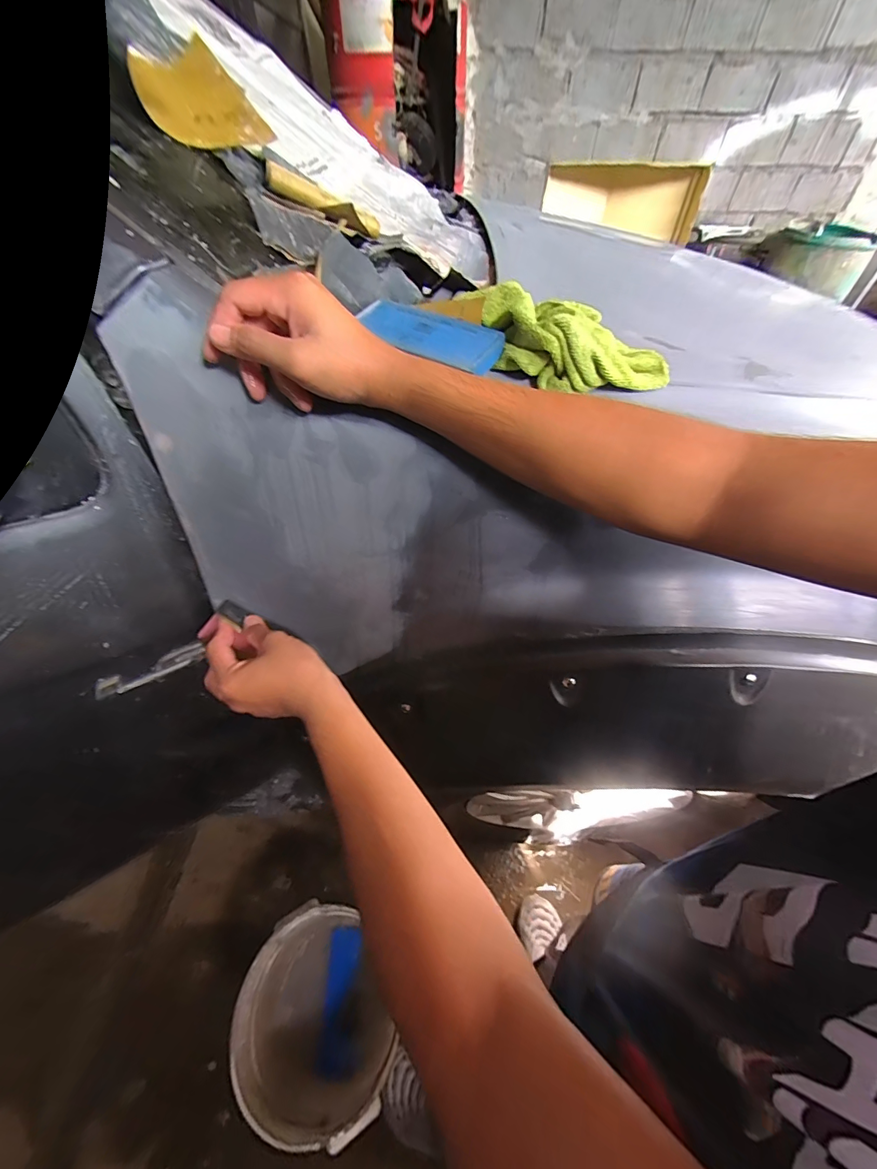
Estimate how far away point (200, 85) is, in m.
0.415
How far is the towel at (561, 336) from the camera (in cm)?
38.4
